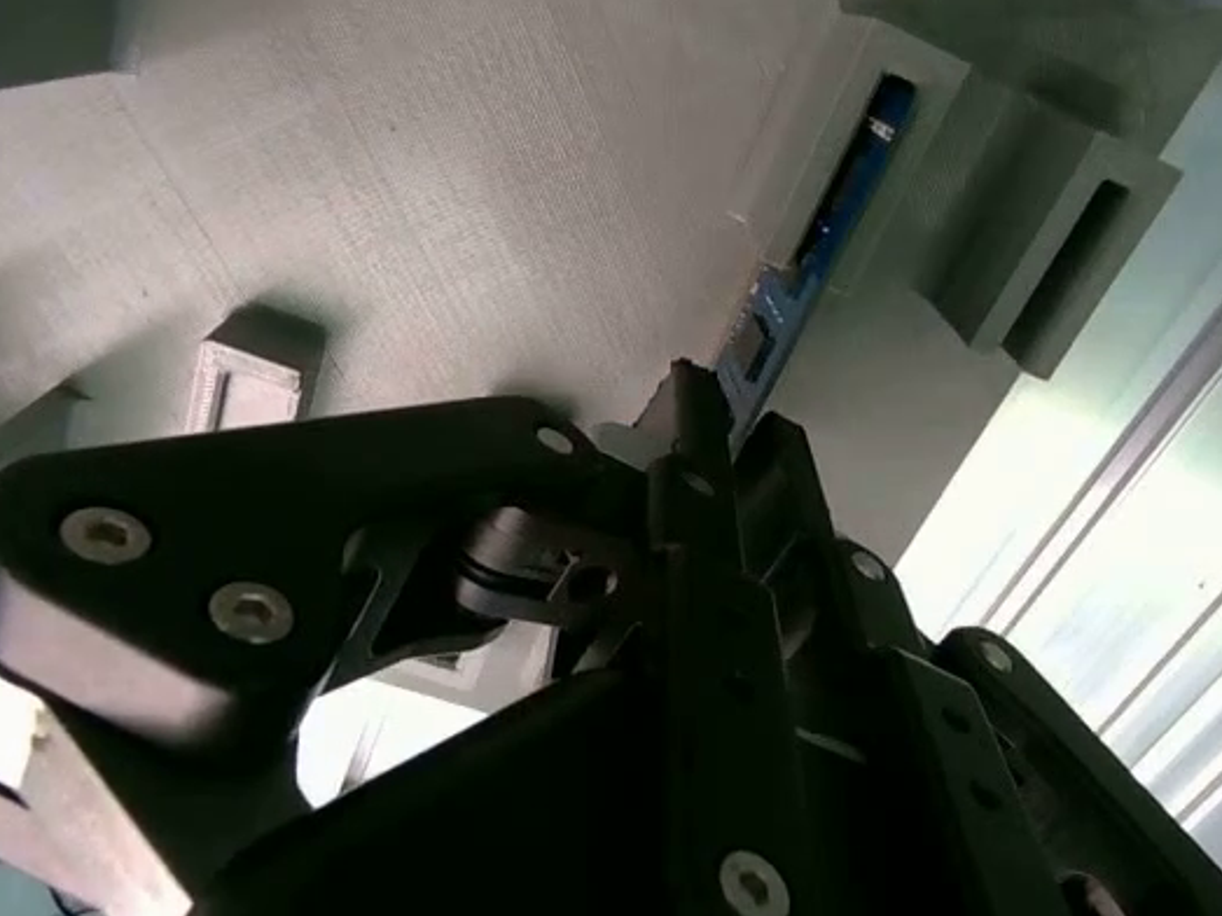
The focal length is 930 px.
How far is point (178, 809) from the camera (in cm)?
6.9
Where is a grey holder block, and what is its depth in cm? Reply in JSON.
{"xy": [258, 363], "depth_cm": 15.6}
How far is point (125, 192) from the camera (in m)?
0.15
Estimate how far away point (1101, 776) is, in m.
0.10
